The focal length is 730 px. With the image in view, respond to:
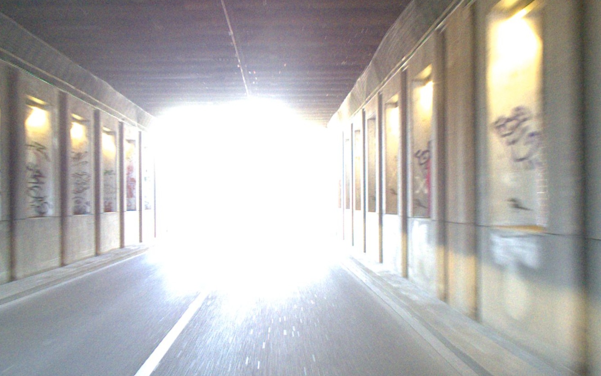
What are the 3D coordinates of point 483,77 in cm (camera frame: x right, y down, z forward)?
(212, -121, 852)

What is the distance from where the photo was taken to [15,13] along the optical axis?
1269 centimetres

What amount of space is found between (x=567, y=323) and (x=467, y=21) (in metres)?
4.44

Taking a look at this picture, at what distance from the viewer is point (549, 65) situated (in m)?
6.53

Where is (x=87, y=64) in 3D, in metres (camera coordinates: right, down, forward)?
(-4.99, -2.75, 17.17)

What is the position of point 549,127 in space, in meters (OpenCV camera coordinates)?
(2.20, -0.51, 6.53)

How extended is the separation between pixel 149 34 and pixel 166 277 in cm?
456

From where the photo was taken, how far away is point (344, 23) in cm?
1350

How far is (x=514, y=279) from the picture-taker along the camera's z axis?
294 inches

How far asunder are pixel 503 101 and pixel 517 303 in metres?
2.25

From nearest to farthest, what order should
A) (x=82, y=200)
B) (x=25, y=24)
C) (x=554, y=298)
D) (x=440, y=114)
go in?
(x=554, y=298)
(x=440, y=114)
(x=25, y=24)
(x=82, y=200)

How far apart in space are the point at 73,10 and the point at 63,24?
0.52 m

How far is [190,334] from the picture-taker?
8.35 metres

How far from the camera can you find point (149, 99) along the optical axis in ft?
75.8

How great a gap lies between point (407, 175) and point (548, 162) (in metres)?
7.53

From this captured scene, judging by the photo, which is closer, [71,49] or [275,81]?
[71,49]

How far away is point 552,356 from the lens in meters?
6.45

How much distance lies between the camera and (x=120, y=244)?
73.6 ft

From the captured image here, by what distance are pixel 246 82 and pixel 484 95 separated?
11763mm

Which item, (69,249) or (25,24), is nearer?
(25,24)

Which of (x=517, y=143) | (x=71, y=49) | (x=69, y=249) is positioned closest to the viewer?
(x=517, y=143)

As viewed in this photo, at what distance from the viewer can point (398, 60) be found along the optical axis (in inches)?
591

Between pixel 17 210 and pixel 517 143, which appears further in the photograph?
pixel 17 210
